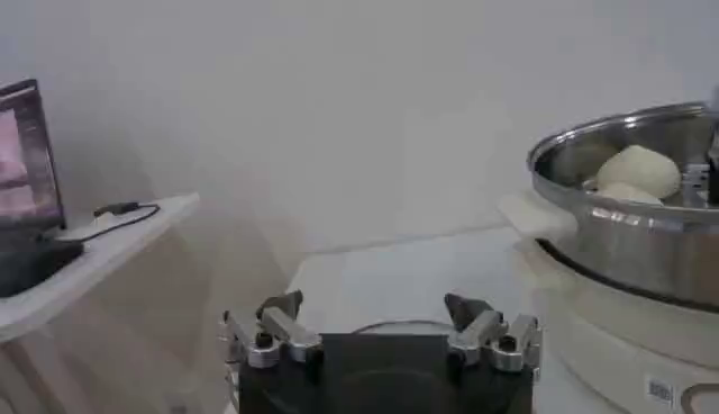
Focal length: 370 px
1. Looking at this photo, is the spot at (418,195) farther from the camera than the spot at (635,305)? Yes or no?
Yes.
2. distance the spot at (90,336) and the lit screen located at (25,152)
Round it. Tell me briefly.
roughly 25 inches
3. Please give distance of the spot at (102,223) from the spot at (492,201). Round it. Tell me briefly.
Looks like 28 inches.
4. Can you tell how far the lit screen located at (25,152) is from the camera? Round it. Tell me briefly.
26 inches from the camera.
